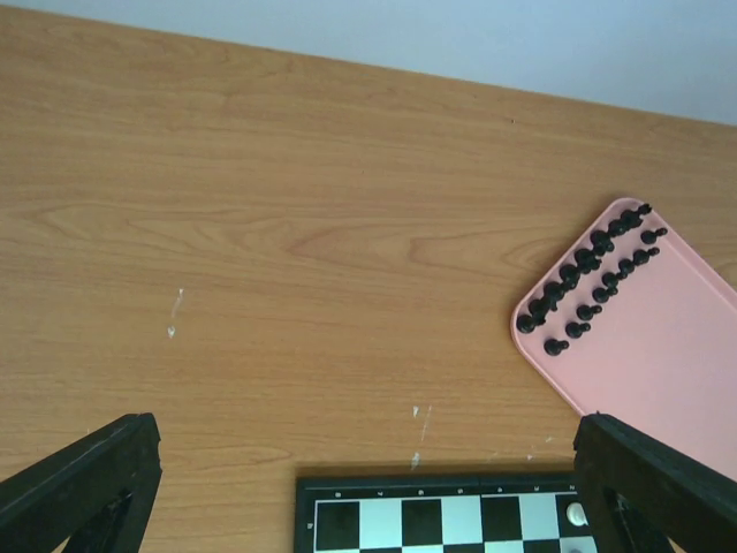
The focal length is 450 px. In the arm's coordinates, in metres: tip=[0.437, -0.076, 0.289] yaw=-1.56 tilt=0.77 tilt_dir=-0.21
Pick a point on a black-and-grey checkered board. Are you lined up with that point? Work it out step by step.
Black-and-grey checkered board: pixel (456, 521)
Spot straight below the gripper: (294, 428)
Gap right in the image ≈ 0.123 m
Gap up in the image ≈ -0.067 m
Image right, in the arm's axes = (cos(yaw), sin(yaw)) = (cos(-1.56), sin(-1.56)) = (0.011, -1.000)
Image up, in the arm's axes = (-sin(yaw), cos(yaw)) = (1.000, 0.011)
Move = gap right * image right + gap up * image up = 0.123 * (0.011, -1.000) + (-0.067) * (1.000, 0.011) = (-0.066, -0.124) m
New position = tip + move = (0.437, -0.076) + (-0.066, -0.124) = (0.371, -0.200) m
Length of the move = sqrt((-0.066)^2 + (-0.124)^2) = 0.140 m
Lined up (within 0.02 m)? 0.140 >= 0.02, so no
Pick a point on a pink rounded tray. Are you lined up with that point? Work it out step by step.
Pink rounded tray: pixel (653, 363)
Spot straight below the gripper: (294, 428)
Gap right in the image ≈ 0.335 m
Gap up in the image ≈ 0.058 m
Image right, in the arm's axes = (cos(yaw), sin(yaw)) = (cos(-1.56), sin(-1.56)) = (0.011, -1.000)
Image up, in the arm's axes = (-sin(yaw), cos(yaw)) = (1.000, 0.011)
Move = gap right * image right + gap up * image up = 0.335 * (0.011, -1.000) + 0.058 * (1.000, 0.011) = (0.062, -0.334) m
New position = tip + move = (0.437, -0.076) + (0.062, -0.334) = (0.499, -0.410) m
Length of the move = sqrt(0.062^2 + (-0.334)^2) = 0.340 m
Lined up (within 0.02 m)? 0.340 >= 0.02, so no
